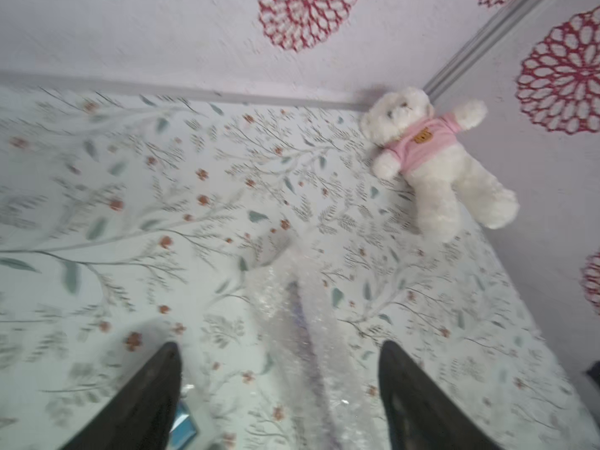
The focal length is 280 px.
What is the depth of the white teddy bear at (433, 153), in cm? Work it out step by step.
Actual span: about 26.7 cm
Edges: (411, 87), (459, 230)
Span in the image = sqrt((459 - 411)^2 + (230 - 87)^2) = 151 px
Distance = focal length * actual span / span in the image = 280 * 26.7 / 151 = 49.5 cm
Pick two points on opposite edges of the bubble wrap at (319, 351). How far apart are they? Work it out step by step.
Actual span: about 8.0 cm
Edges: (278, 367), (344, 343)
Span in the image = sqrt((344 - 278)^2 + (367 - 343)^2) = 70 px
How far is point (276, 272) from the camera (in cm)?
35.2
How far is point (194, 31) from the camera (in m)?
0.41
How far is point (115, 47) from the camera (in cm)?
38.9
